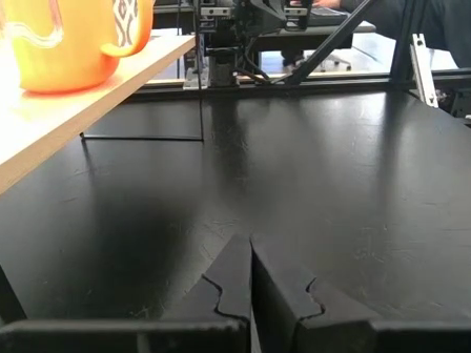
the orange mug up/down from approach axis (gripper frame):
Up: 8 cm
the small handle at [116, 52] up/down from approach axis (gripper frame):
Up: 7 cm
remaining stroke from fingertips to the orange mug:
11 cm
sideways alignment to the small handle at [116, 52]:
Left: 8 cm
